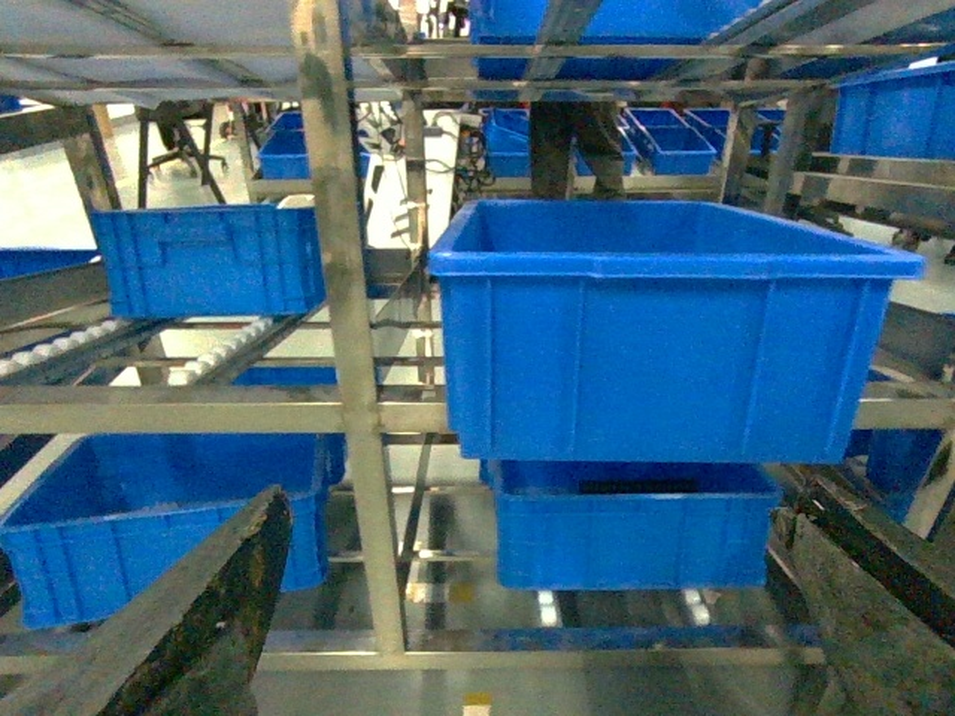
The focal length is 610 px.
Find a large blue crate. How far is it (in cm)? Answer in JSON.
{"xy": [206, 260], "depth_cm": 90.6}
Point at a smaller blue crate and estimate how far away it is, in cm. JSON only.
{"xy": [893, 112], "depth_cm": 108.7}
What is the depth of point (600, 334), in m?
0.447
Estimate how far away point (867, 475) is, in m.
1.019
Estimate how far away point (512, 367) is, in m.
0.460
